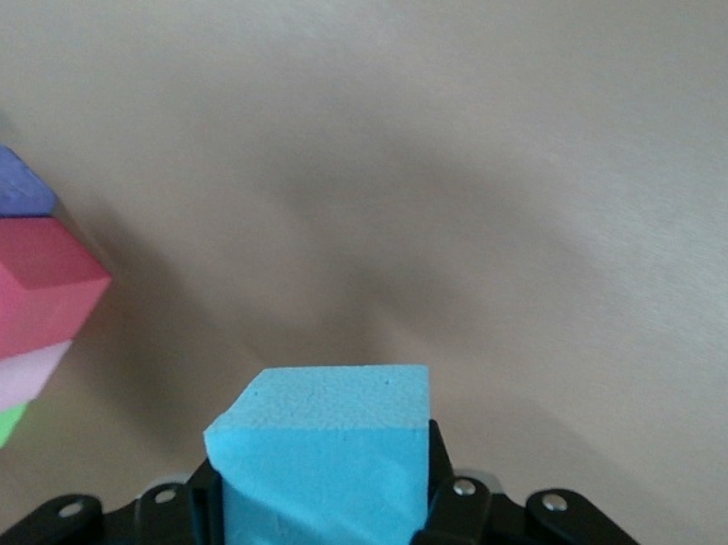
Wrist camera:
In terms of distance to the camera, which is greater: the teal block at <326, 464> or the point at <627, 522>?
the point at <627, 522>
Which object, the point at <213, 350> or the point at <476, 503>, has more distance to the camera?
the point at <213, 350>
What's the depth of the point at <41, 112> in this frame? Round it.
32cm
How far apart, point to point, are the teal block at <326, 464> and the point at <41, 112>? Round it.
33cm
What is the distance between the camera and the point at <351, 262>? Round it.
26cm
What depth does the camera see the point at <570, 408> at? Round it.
24cm
